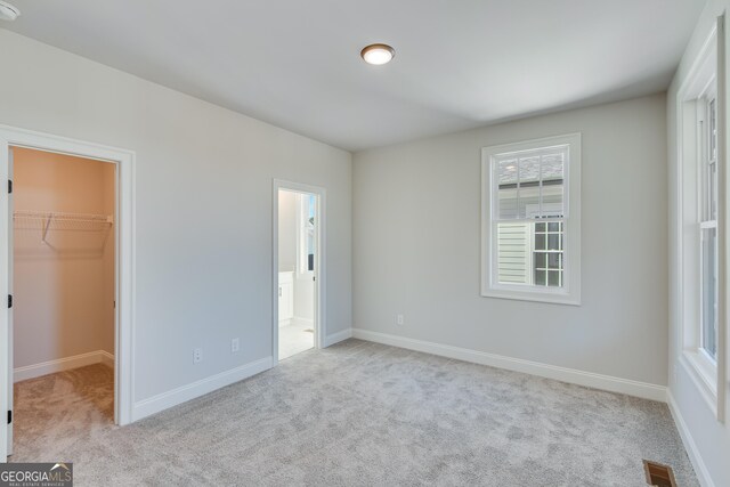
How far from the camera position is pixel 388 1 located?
6.28 feet

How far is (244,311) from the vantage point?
12.0 feet

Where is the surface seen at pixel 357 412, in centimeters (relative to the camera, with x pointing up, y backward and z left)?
(-138, -291, 6)

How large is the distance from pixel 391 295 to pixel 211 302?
2.31m

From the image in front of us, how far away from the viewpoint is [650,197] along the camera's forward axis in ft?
10.2

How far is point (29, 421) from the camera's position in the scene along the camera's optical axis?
2.70 meters

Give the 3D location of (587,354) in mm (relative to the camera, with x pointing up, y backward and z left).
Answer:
(-1064, -3426, -2144)

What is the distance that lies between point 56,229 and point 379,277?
12.2 feet

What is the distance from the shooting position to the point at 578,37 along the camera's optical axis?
2236mm

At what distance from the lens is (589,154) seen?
3.40m

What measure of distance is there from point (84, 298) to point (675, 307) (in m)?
5.72

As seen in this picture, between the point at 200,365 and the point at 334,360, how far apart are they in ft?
4.89

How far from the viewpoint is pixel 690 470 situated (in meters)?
2.15

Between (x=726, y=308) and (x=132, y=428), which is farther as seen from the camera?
(x=132, y=428)

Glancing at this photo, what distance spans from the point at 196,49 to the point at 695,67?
312 centimetres

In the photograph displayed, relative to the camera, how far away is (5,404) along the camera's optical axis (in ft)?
7.27

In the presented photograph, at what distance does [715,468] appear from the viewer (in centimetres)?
183

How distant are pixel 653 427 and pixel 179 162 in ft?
14.1

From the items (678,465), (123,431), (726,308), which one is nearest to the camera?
(726,308)

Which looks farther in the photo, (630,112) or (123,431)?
(630,112)

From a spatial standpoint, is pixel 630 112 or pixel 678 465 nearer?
pixel 678 465

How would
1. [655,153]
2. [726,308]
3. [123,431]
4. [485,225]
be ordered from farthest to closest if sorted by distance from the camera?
[485,225]
[655,153]
[123,431]
[726,308]

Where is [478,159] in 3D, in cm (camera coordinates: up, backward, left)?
(96, -407, -129)
